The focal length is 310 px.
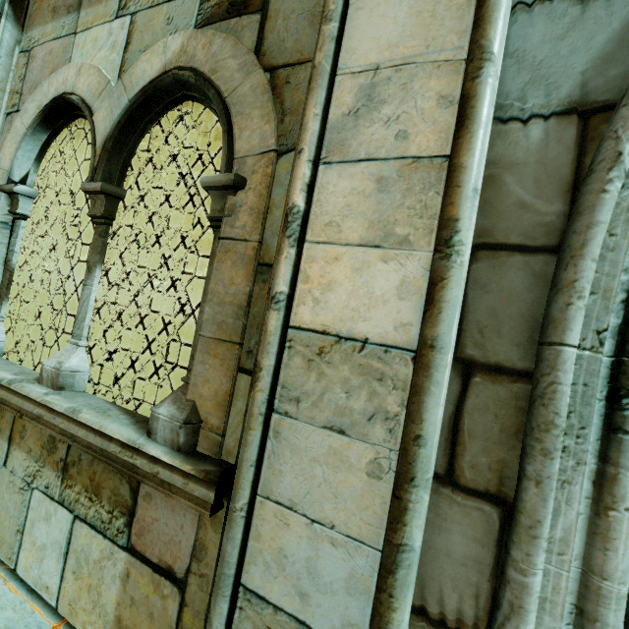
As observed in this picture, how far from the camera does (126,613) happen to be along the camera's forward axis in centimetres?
140

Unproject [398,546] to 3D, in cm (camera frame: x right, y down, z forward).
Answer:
(22, 61, 83)

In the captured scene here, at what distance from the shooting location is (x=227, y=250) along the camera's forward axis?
4.54 feet

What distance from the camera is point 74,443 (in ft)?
5.03

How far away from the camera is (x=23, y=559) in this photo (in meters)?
1.72

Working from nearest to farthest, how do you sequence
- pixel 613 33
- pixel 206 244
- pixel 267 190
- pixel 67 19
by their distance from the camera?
pixel 613 33 → pixel 267 190 → pixel 67 19 → pixel 206 244

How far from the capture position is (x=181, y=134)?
74.4 inches

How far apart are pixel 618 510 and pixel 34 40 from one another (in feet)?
13.2

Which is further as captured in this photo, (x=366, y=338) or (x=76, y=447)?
(x=76, y=447)

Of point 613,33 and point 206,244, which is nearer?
point 613,33

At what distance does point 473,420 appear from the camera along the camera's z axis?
2.82ft

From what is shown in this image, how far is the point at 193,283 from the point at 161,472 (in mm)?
13035

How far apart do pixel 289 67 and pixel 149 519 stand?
2.10 meters

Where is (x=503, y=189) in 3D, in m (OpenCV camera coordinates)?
(0.54, -0.36, 0.90)

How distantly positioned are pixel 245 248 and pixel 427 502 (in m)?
1.11

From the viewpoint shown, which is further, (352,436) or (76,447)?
(76,447)

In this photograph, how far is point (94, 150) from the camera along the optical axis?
1.84 metres

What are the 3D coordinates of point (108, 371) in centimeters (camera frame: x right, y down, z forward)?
(-122, 34, 187)

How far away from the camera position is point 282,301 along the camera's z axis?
1.05m

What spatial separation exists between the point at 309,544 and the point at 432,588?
0.36 meters

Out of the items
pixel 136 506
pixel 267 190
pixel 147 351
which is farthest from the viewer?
pixel 147 351

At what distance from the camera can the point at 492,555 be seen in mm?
818

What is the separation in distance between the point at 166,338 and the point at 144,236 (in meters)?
4.32
